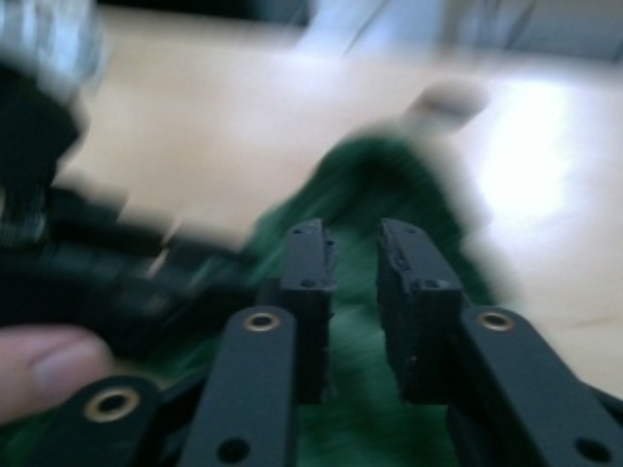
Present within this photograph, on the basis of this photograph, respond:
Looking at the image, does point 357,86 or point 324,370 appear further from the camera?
point 357,86

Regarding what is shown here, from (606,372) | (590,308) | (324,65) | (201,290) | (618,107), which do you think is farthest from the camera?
(324,65)

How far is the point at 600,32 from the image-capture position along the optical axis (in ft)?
5.709

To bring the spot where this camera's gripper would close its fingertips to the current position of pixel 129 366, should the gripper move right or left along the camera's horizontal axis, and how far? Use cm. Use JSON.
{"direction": "left", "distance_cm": 6.7}

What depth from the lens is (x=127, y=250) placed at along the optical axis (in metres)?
0.179

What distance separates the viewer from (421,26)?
6.214 feet

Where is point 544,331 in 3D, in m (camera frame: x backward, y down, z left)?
(-0.189, 0.045, -0.105)

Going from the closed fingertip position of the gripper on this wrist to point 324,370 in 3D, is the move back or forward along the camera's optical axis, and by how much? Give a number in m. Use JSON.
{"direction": "back", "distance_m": 0.035}

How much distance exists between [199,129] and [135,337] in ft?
0.734

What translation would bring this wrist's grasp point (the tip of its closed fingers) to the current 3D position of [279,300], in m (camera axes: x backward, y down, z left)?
(0.036, 0.006, 0.016)

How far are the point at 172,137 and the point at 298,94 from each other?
10.6 centimetres

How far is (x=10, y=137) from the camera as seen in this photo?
0.370ft

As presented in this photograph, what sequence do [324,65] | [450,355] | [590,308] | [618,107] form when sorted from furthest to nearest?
[324,65], [618,107], [590,308], [450,355]

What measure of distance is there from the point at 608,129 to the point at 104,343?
0.328 m

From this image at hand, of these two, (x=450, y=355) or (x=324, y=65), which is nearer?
(x=450, y=355)

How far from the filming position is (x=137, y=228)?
0.179 meters

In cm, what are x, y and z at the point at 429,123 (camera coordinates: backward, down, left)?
(-30.6, -8.0, -8.6)

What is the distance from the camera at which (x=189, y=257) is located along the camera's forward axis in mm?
186

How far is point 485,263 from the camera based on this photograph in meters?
0.217

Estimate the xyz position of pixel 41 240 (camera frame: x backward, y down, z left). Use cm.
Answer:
(-14.5, 0.2, 9.2)

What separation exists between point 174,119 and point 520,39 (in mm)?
1848

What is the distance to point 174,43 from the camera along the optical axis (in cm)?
43.0

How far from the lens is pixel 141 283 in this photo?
5.30 inches

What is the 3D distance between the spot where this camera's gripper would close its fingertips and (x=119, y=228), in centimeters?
10.7

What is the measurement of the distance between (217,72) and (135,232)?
249 mm
